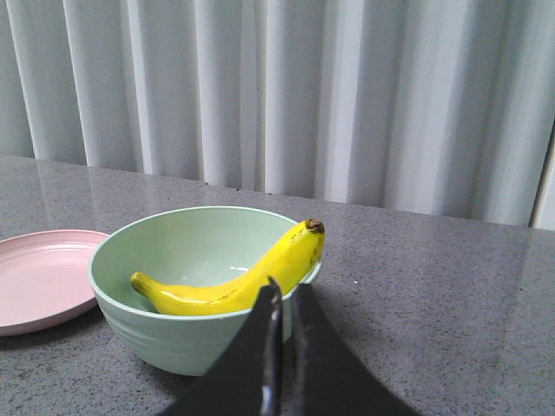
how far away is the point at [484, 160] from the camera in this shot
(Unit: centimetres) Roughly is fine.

~68 cm

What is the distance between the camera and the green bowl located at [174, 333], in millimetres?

~288 mm

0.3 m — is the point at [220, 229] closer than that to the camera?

No

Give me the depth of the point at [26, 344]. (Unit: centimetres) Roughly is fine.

~40 cm

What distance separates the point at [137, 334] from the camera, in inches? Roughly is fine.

~12 in

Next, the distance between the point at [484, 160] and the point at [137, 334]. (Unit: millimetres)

~596 mm

